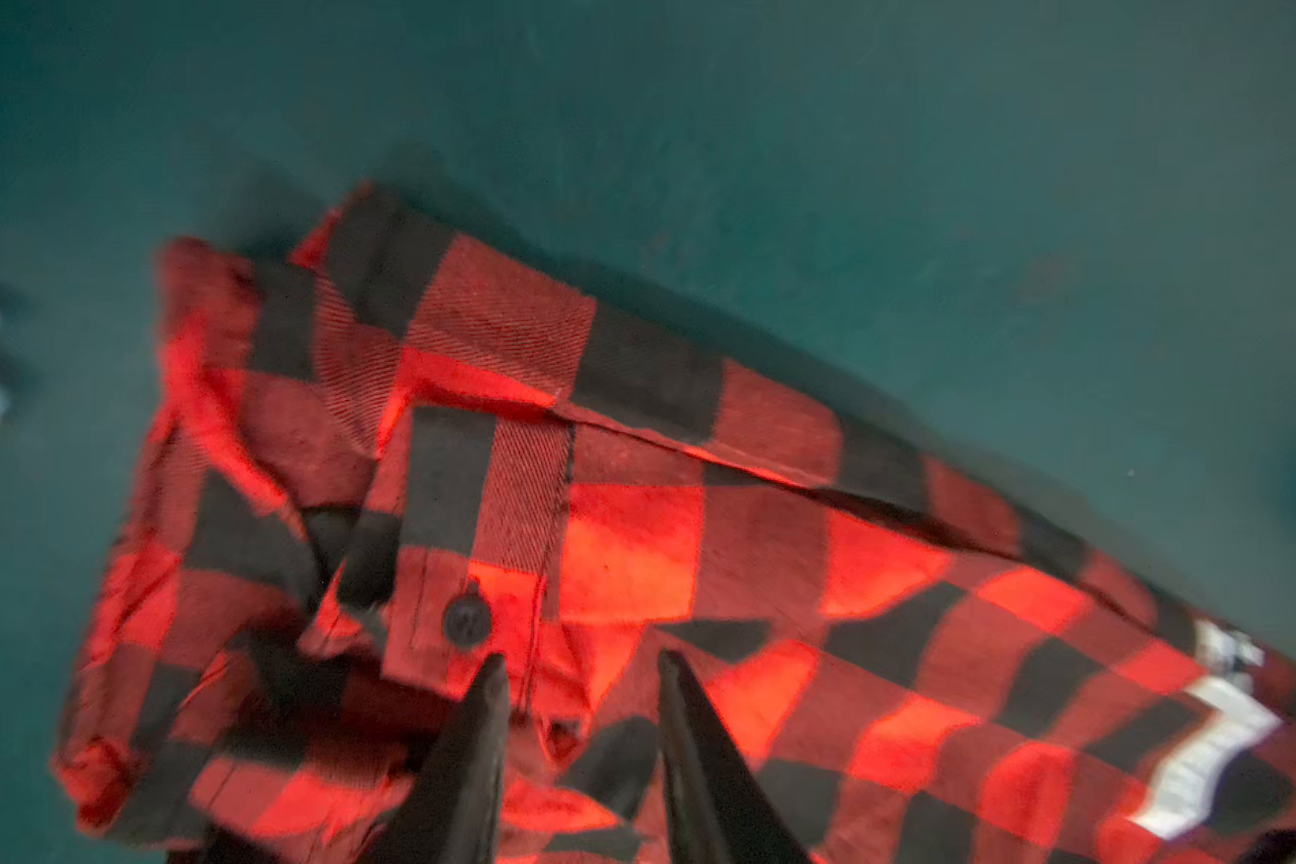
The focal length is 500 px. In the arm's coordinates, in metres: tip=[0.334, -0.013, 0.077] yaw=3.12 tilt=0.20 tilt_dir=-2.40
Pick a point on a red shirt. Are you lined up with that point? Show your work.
Red shirt: at (570, 551)
Going straight down, the gripper lands at: (557, 567)
Offset right in the picture ~ 0.004 m
Offset up in the picture ~ 0.004 m
Picture right, in the arm's axes = (cos(yaw), sin(yaw)) = (cos(3.12), sin(3.12)) = (-1.000, 0.022)
Picture up, in the arm's axes = (-sin(yaw), cos(yaw)) = (-0.022, -1.000)
Move = offset right * picture right + offset up * picture up = 0.004 * (-1.000, 0.022) + 0.004 * (-0.022, -1.000) = (-0.004, -0.004) m
Goal = tip + move = (0.334, -0.013) + (-0.004, -0.004) = (0.330, -0.017) m
Length of the move = sqrt((-0.004)**2 + (-0.004)**2) = 0.006 m
Lined up (within 0.02 m)? 0.006 < 0.02, so yes
